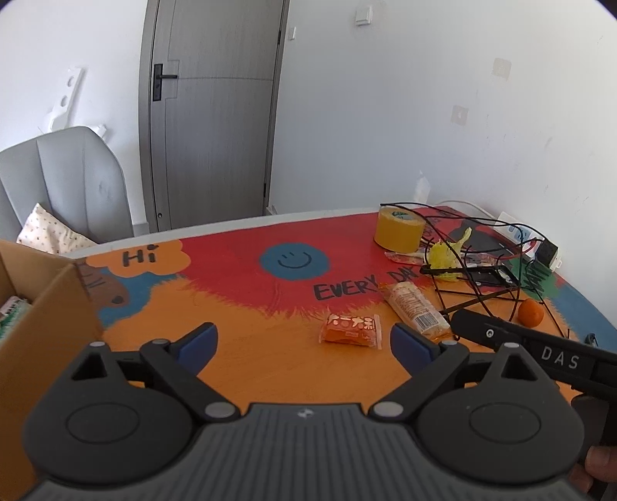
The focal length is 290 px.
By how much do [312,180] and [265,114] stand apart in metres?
0.664

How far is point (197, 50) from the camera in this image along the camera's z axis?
127.8cm

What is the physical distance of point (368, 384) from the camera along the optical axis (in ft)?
0.785

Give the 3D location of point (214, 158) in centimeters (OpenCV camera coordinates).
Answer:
(-58.7, -64.7, 172.0)

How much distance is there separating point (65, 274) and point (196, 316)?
14.9 cm

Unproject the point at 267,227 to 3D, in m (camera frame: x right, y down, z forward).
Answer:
(-0.061, -0.049, 0.467)

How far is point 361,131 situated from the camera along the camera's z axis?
1.061 metres

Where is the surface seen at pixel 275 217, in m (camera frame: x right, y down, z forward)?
(-0.053, -0.073, 0.510)

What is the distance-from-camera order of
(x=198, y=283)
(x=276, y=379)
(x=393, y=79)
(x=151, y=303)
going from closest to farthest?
(x=276, y=379) → (x=151, y=303) → (x=198, y=283) → (x=393, y=79)

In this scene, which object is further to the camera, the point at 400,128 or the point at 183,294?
the point at 400,128

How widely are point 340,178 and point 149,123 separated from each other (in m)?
1.176

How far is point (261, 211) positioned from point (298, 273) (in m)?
1.803

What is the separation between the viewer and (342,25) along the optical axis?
3.194 ft

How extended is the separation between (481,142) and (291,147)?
1.195m

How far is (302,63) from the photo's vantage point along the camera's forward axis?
1.331 meters

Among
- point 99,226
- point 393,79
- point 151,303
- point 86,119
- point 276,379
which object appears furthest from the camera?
point 86,119

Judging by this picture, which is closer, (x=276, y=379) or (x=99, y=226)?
(x=276, y=379)

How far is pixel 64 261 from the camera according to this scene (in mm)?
172

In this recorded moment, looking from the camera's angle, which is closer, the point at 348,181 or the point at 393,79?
the point at 393,79

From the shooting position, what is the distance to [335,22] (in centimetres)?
100.5

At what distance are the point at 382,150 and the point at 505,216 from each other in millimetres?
543

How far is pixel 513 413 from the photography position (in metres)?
0.048

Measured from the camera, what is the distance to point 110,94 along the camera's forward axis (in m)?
1.164
